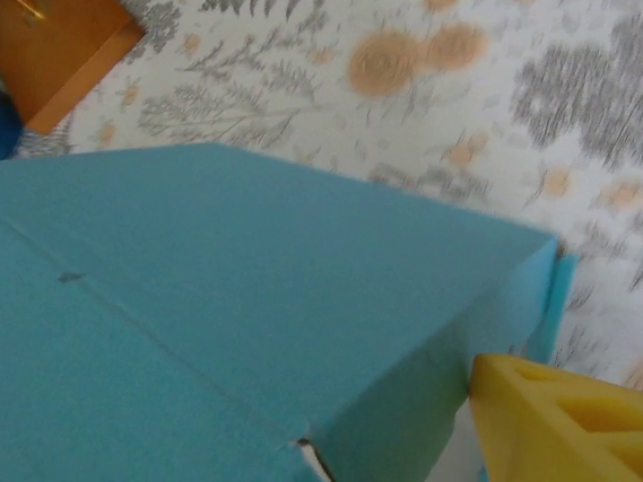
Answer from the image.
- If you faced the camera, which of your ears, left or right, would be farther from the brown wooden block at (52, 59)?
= left
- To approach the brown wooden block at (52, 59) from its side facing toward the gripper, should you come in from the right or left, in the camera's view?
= right
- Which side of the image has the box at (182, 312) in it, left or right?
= left
